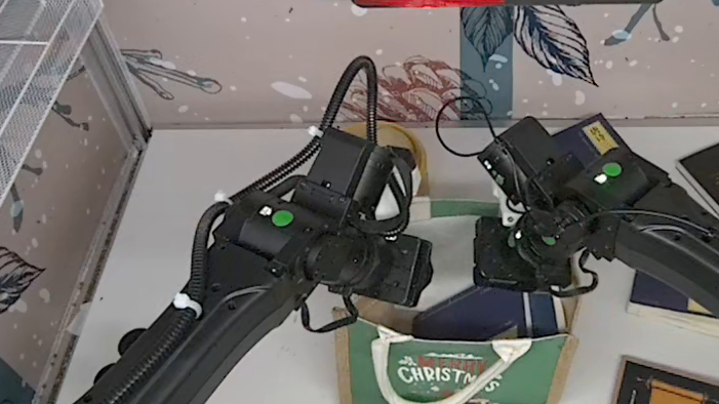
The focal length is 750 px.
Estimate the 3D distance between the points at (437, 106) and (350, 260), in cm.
66.0
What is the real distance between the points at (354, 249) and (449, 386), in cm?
27.6
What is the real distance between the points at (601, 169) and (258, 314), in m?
0.28
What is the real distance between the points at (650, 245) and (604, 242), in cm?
4.5
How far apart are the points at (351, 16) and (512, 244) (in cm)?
56.1
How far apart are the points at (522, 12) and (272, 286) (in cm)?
73.7
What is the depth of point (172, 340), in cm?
47.0
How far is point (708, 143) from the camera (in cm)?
118.9
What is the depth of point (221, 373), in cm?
49.1
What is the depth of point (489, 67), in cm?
121.0
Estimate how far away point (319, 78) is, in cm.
122.6
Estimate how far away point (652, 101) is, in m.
1.26
